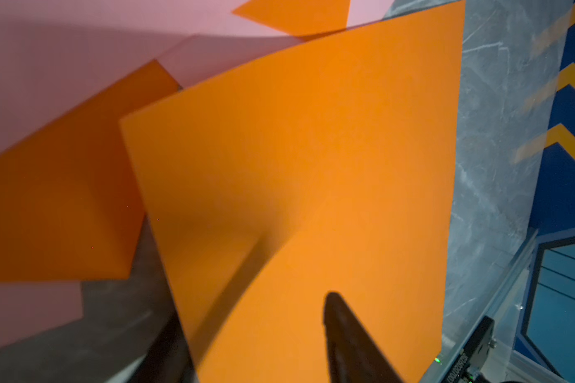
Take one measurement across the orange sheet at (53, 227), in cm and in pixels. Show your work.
True span ≈ 3.7 cm
Opposite edges: (6, 151), (85, 279)
Apparent span = sqrt((85 - 6)^2 + (279 - 151)^2) = 150 px
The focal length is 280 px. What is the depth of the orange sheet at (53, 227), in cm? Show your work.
Depth = focal length * true span / apparent span = 280 * 3.7 / 150 = 6.9 cm
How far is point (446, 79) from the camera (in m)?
0.17
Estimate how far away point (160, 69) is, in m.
0.07
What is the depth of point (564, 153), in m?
0.42
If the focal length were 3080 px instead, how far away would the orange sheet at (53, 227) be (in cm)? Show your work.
Depth = focal length * true span / apparent span = 3080 * 3.7 / 150 = 76.0 cm
